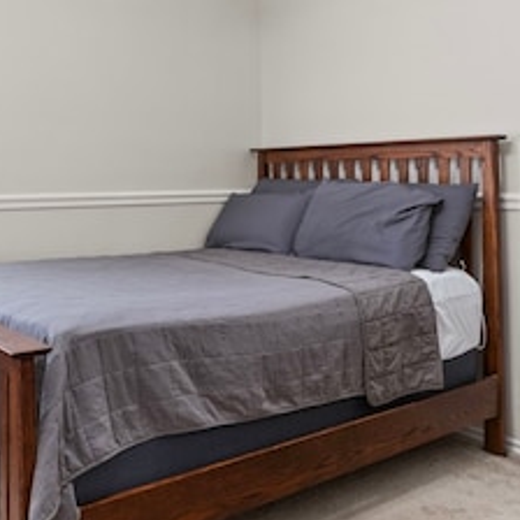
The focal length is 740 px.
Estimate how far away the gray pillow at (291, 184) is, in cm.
382.4
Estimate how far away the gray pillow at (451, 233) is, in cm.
299.4
